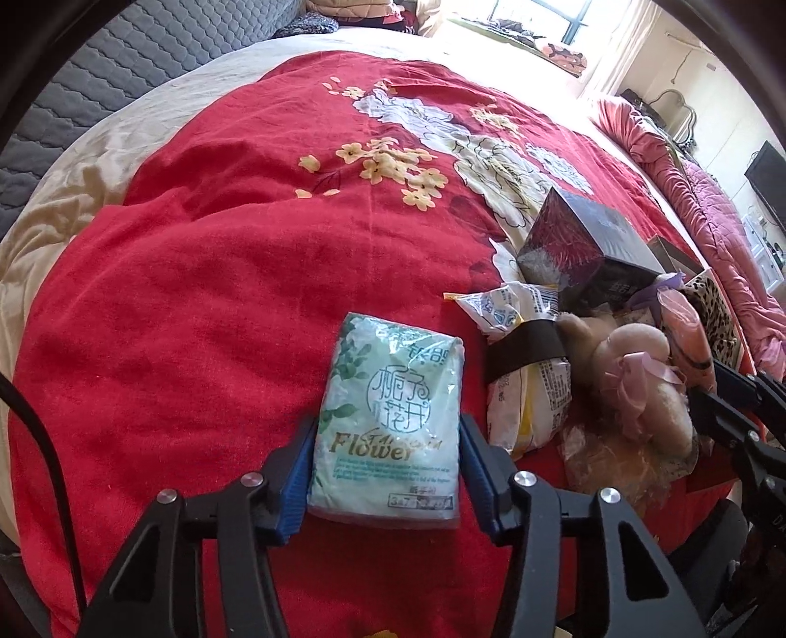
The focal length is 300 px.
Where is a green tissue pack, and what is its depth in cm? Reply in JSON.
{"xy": [388, 432], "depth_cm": 9.3}
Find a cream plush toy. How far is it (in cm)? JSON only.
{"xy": [638, 372], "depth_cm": 9.2}
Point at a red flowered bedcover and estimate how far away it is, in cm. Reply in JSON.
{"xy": [220, 274], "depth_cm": 12.6}
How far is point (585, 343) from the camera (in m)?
0.126
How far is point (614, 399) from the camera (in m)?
0.108
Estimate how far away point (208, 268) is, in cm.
12.5
